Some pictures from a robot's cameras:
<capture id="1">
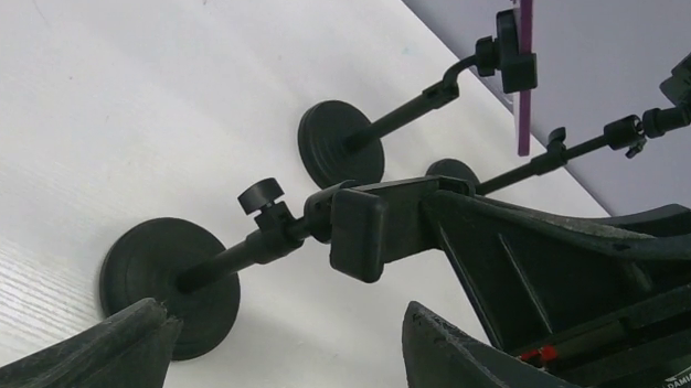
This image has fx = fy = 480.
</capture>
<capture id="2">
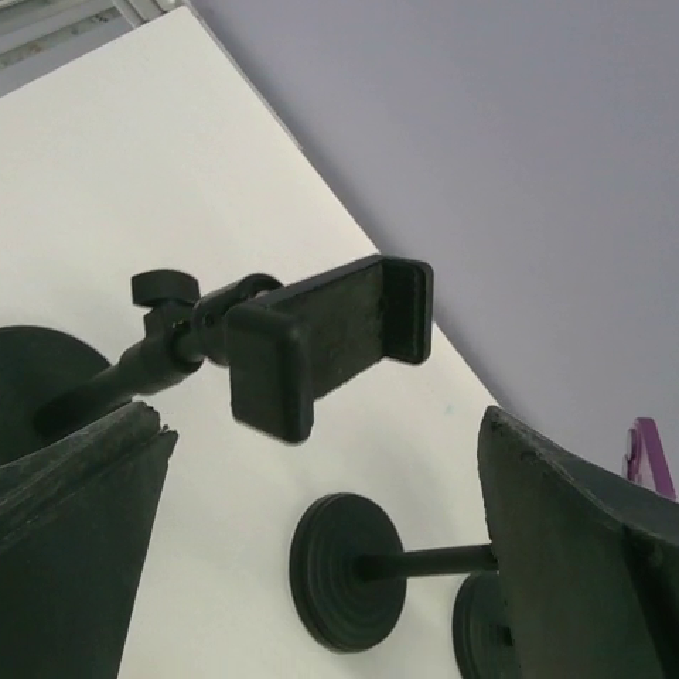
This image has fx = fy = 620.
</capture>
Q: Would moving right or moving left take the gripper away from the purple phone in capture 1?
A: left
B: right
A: A: left
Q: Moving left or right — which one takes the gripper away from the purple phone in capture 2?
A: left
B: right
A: A: left
